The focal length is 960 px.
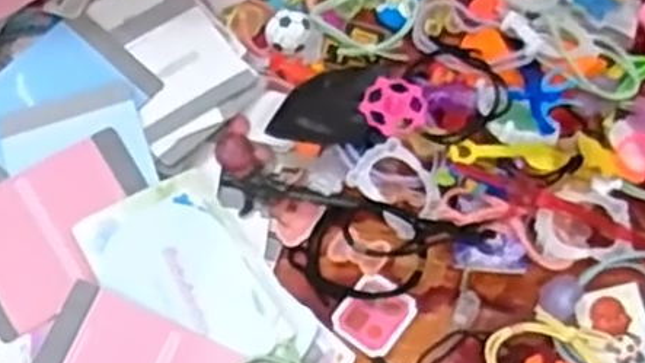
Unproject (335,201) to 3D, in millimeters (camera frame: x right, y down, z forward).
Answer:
(5, 9, 428)

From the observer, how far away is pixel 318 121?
0.443 m

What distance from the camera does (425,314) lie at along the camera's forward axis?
0.424m

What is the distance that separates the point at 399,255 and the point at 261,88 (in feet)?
0.330

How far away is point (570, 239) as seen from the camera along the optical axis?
43.4 centimetres

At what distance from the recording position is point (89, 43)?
44.8 cm

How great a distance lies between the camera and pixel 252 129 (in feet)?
1.450

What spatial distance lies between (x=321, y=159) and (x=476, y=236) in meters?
0.079

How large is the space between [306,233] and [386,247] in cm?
3.7

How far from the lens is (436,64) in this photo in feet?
1.536

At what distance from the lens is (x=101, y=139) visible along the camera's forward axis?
16.62 inches

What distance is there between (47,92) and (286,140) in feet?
0.370

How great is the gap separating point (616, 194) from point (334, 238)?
0.127 meters

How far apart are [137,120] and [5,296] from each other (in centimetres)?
9.8

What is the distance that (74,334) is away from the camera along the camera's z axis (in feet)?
1.272

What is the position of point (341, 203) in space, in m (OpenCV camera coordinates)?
(0.008, 0.010, 0.428)

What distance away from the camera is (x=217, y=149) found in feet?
1.437

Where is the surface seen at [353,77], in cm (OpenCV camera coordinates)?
(1.4, -4.9, 45.4)
